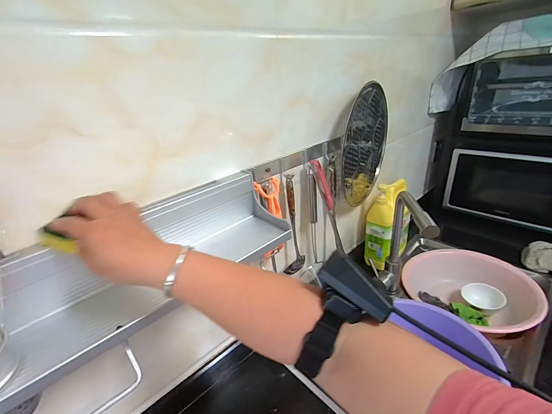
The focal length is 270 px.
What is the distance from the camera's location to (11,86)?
288mm

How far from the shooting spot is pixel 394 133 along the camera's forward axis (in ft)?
3.502

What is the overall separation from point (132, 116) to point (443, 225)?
50.66 inches

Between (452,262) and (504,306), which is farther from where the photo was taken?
(452,262)

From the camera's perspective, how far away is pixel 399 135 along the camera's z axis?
1082 mm

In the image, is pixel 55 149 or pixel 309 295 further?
pixel 55 149

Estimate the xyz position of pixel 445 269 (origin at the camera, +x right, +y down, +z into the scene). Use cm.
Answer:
(56.7, 20.8, 93.1)

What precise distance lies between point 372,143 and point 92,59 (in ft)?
2.249

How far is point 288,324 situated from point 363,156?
0.618 m

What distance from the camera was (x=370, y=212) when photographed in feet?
2.822

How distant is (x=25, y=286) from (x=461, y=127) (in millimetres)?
1286

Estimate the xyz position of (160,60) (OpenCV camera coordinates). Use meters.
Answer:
(-0.160, -0.201, 0.375)

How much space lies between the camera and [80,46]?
313 mm

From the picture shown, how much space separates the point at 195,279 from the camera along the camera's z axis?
273 mm

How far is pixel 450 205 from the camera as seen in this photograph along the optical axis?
118.3cm

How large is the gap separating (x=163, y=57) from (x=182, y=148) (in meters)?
0.125

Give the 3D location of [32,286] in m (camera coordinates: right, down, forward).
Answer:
(-0.309, 0.100, 0.338)

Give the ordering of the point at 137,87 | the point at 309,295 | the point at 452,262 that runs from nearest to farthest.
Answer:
the point at 309,295, the point at 137,87, the point at 452,262

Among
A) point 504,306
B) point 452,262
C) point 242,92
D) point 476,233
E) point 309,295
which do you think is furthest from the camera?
point 476,233

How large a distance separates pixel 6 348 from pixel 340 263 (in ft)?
1.182

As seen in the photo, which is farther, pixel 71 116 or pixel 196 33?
pixel 196 33

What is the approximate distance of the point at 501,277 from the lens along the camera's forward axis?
83.1 cm

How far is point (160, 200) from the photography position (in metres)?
0.418
